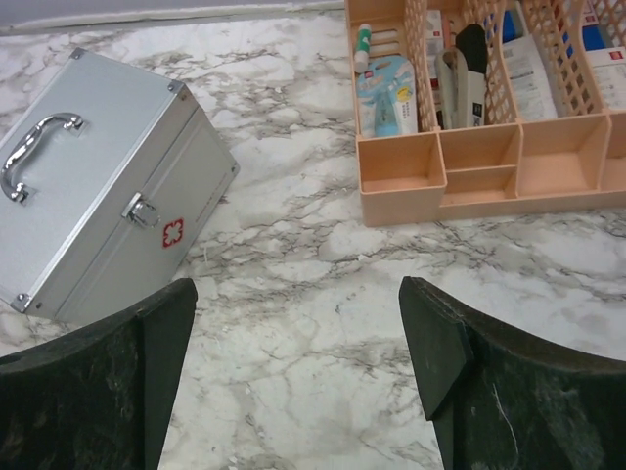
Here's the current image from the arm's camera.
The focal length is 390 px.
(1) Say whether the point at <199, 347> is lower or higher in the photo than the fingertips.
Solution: The point at <199, 347> is lower in the photo.
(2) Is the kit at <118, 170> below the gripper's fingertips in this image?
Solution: No.
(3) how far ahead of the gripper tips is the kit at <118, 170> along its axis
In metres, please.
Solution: 0.189 metres or so.
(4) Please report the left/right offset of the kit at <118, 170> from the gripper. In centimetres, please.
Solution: I'd say 16.8 centimetres to the left.
